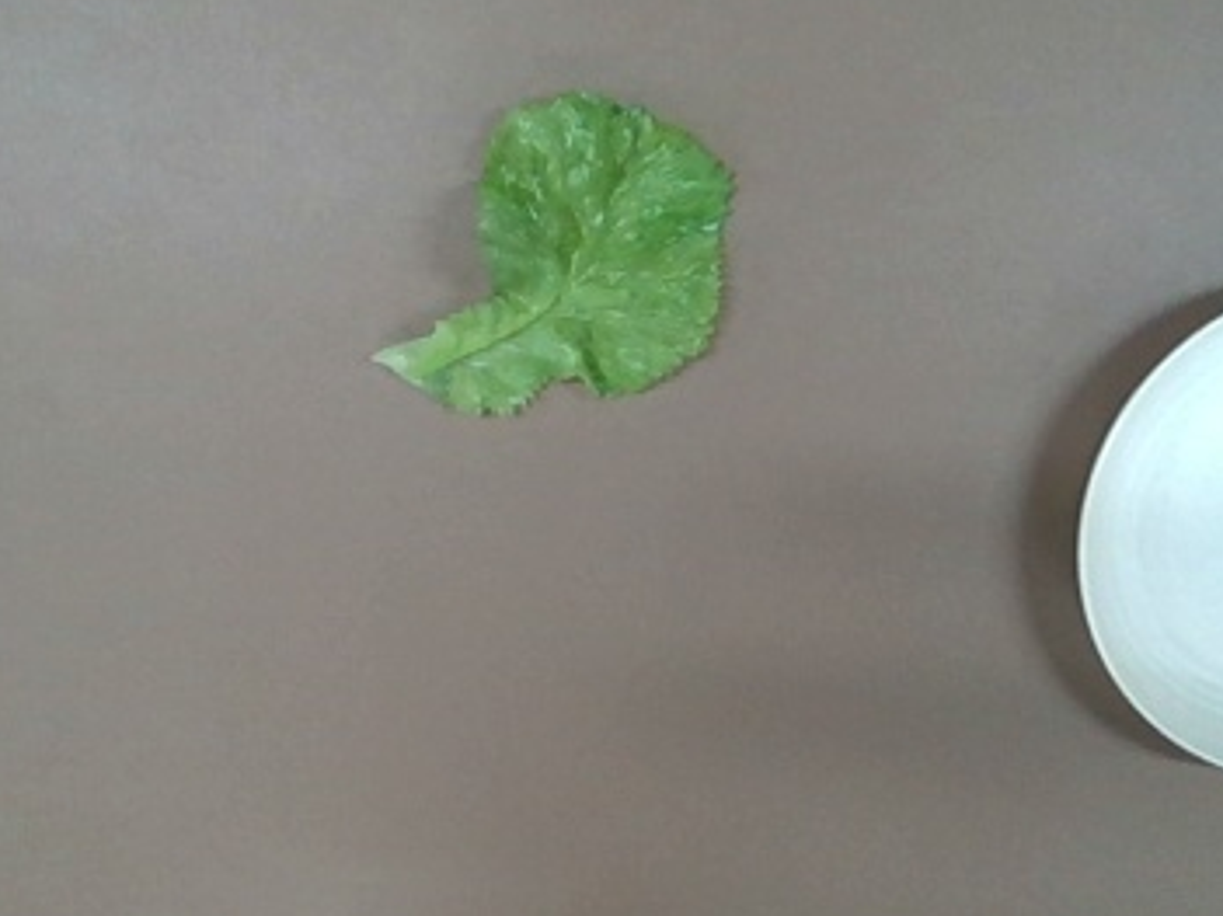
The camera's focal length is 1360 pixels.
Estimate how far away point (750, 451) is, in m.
0.611
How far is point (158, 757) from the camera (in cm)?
64.3
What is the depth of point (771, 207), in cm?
59.2
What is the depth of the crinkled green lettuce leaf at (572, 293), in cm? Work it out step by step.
True size ≈ 13.9 cm
Endpoints: (511, 411), (661, 124)
Size in the image = √((661 − 511)² + (411 − 124)²) = 324 px
Depth = focal length × true size ÷ size in the image = 1360 × 13.9 ÷ 324 = 58.3 cm
